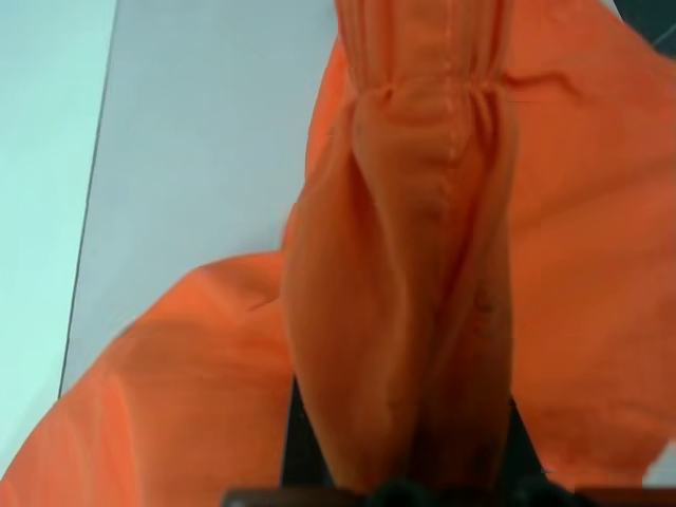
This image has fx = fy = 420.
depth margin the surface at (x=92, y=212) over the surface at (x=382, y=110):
17.5 cm.
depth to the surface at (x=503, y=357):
7.7 cm.
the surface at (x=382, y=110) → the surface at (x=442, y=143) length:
1.8 cm.
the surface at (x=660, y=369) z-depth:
15.4 cm.
